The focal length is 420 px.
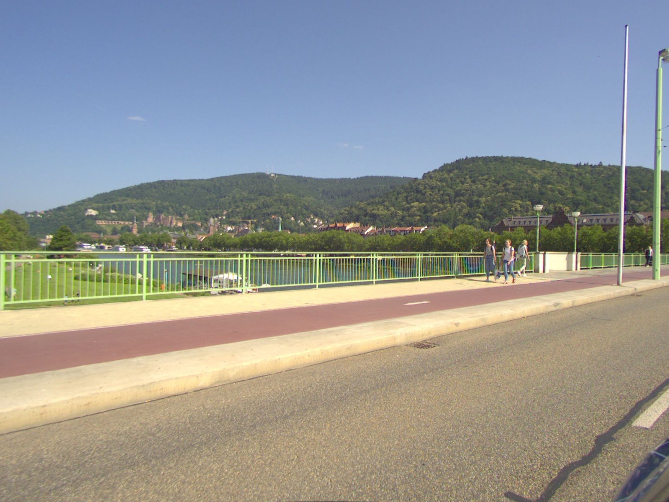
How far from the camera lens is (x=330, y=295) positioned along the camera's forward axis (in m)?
10.6

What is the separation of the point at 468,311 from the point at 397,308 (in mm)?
1465

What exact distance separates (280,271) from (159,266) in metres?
3.36

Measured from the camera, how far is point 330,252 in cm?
1253

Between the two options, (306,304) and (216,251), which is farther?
(216,251)

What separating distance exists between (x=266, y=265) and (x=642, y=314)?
30.4 feet

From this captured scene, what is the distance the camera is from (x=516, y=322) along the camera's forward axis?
878 cm

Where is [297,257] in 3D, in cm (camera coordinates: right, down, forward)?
(-104, 18, 1178)

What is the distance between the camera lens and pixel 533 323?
866 cm

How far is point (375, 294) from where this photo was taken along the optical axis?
11.1 m

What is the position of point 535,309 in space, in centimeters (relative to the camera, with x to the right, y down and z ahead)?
(475, 134, 989)

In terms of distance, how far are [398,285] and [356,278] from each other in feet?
4.58

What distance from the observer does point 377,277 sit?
551 inches

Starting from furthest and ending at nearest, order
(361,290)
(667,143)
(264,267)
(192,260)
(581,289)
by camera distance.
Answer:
(667,143)
(581,289)
(361,290)
(264,267)
(192,260)

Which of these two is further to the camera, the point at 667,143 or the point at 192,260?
the point at 667,143

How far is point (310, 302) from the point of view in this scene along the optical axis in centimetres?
931

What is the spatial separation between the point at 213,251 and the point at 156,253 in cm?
137

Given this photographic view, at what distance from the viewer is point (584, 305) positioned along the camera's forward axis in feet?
38.1

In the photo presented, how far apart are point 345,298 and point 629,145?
45.3 ft

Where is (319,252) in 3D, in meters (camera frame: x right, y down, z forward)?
(-0.46, 0.05, 12.30)

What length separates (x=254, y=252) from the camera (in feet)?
35.6

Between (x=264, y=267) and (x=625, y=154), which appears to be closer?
(x=264, y=267)

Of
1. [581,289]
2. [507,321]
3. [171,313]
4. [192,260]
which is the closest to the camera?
[171,313]
